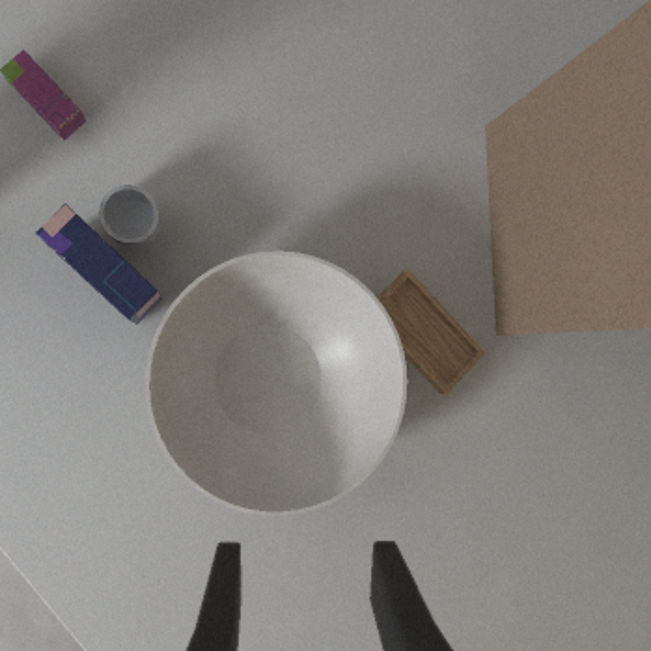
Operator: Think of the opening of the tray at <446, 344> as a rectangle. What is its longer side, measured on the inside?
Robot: approx. 0.084m
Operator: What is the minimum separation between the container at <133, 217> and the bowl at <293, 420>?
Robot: approx. 0.054m
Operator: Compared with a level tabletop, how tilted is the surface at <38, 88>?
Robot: approx. 1 deg
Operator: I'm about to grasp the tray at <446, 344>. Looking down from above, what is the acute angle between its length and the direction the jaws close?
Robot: approx. 44 deg
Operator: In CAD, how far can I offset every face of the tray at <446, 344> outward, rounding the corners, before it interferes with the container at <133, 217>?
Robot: approx. 0.168m
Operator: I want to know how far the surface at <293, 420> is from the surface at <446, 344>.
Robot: approx. 0.139m
